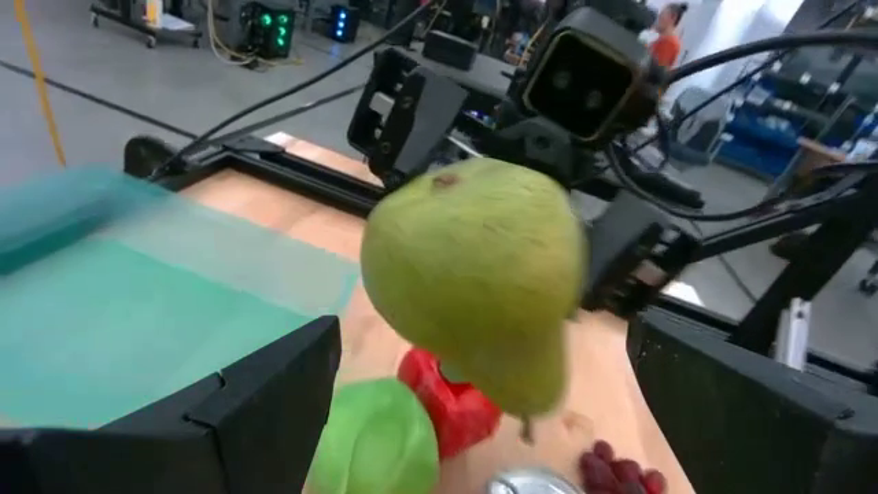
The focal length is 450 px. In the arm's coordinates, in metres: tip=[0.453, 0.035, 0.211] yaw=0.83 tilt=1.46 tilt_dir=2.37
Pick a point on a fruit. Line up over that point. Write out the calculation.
Fruit: pixel (478, 281)
Going straight down, the gripper lands: below the picture
Error right in the picture ~ -0.001 m
Error up in the picture ~ 0.018 m
Picture right, in the arm's axes = (cos(yaw), sin(yaw)) = (cos(0.83), sin(0.83)) = (0.675, 0.738)
Picture up, in the arm's axes = (-sin(yaw), cos(yaw)) = (-0.738, 0.675)
Move = error right * picture right + error up * picture up = -0.001 * (0.675, 0.738) + 0.018 * (-0.738, 0.675) = (-0.014, 0.011) m
Target = tip + move = (0.453, 0.035) + (-0.014, 0.011) = (0.439, 0.046) m
Distance to move = sqrt((-0.014)**2 + 0.011**2) = 0.018 m
Lined up before moving (within 0.02 m)? 0.018 < 0.02, so yes
